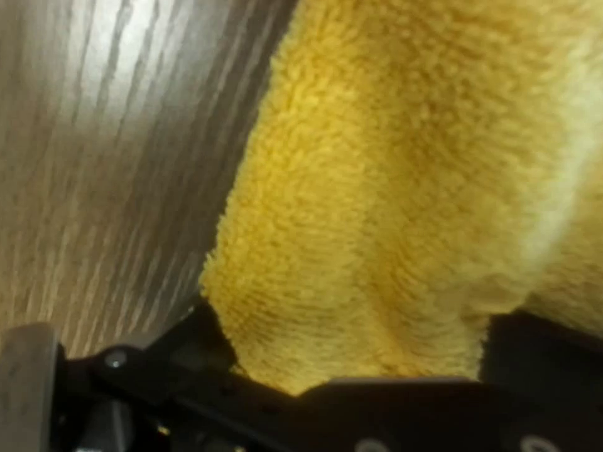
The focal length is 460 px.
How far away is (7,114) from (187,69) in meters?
0.051

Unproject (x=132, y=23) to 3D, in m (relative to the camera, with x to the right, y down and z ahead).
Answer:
(-0.039, -0.047, 0.104)

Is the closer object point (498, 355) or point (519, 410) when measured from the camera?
point (519, 410)

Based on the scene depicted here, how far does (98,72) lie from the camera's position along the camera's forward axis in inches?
4.34

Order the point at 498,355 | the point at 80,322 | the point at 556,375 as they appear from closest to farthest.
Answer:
the point at 556,375 < the point at 498,355 < the point at 80,322

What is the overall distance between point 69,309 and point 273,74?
10.2 centimetres

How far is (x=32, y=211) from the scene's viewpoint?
13.0cm

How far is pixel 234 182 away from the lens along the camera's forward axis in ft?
0.399

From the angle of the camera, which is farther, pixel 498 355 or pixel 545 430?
pixel 498 355

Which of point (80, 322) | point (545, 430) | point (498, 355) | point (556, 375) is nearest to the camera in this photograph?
point (545, 430)

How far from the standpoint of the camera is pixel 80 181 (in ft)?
0.409

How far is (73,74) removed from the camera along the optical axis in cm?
11.1

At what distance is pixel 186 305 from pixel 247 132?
60 mm

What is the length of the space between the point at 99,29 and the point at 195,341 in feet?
0.253

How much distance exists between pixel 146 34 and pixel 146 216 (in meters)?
0.049

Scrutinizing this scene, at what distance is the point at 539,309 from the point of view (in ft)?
0.404

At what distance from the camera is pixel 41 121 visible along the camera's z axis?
11.7 cm

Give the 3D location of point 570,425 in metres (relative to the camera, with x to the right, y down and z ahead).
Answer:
(0.042, 0.032, 0.076)

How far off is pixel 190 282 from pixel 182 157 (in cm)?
4.0

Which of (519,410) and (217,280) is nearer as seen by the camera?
(519,410)

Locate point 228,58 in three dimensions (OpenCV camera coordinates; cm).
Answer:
(-1.7, -3.9, 10.7)

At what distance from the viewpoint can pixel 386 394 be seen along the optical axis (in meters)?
0.092

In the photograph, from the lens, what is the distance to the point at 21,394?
8.4 centimetres
